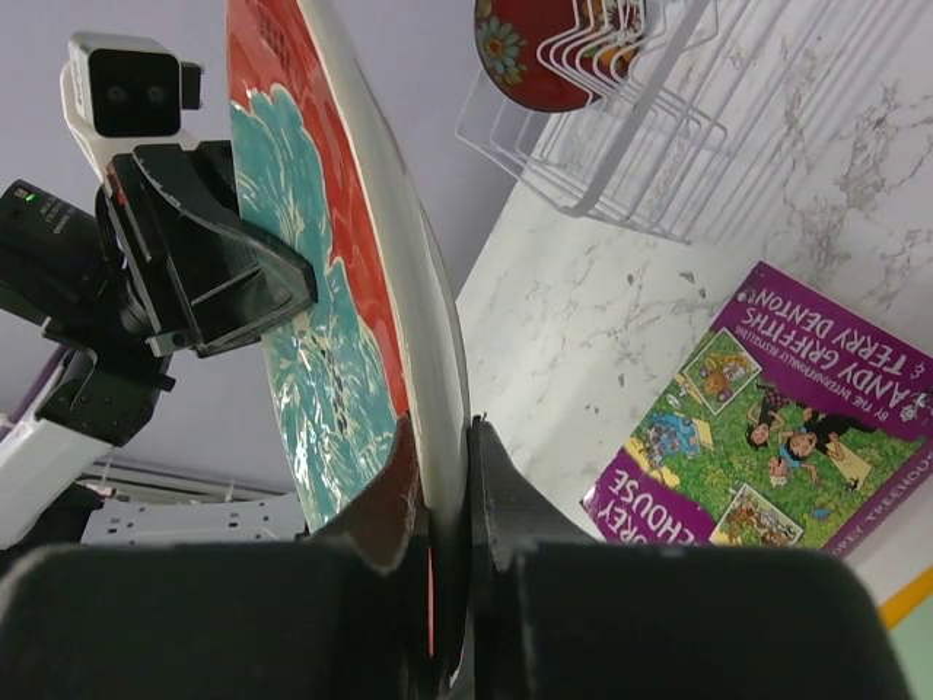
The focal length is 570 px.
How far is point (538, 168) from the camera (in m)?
0.656
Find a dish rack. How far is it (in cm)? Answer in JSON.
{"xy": [672, 134], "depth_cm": 44.4}
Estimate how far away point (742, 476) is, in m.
0.301
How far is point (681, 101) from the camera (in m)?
0.466
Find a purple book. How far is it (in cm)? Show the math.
Position in the image: (785, 436)
Opposite edges: (674, 378), (875, 527)
Size in pixels = sqrt((875 - 674)^2 + (527 - 378)^2) = 250 px
Actual size: about 13.0 cm
Depth = focal length * actual size / size in pixels = 570 * 13.0 / 250 = 29.6 cm
